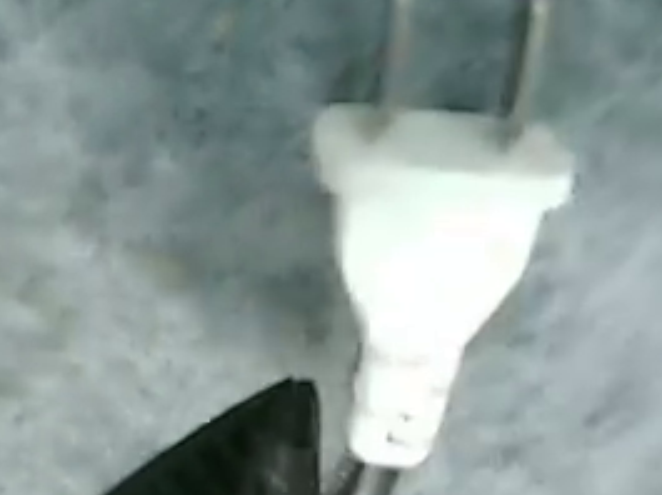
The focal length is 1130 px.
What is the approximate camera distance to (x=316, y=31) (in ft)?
0.391

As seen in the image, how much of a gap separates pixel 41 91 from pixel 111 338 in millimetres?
30

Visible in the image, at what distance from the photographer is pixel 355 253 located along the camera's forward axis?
0.393ft

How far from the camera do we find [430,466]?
0.473ft

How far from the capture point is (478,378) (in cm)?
13.9

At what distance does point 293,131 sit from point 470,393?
0.040 meters

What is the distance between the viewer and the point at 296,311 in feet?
0.440

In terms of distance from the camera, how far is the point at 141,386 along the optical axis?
0.138 meters

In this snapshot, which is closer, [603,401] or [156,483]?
[156,483]

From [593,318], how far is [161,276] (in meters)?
0.051

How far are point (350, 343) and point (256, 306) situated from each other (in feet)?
0.040

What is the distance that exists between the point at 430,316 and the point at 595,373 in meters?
0.028

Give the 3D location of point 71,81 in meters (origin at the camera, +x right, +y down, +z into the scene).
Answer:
(-0.027, -0.017, 0.121)

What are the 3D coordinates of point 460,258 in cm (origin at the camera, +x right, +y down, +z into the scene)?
(1.4, 0.1, 11.8)

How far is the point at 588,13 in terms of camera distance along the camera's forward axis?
0.389 feet

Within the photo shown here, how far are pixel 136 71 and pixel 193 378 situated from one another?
0.126 feet

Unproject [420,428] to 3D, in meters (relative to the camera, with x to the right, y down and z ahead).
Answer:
(0.011, 0.021, 0.134)

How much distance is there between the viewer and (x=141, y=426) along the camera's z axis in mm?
141

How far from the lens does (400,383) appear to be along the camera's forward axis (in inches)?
5.09
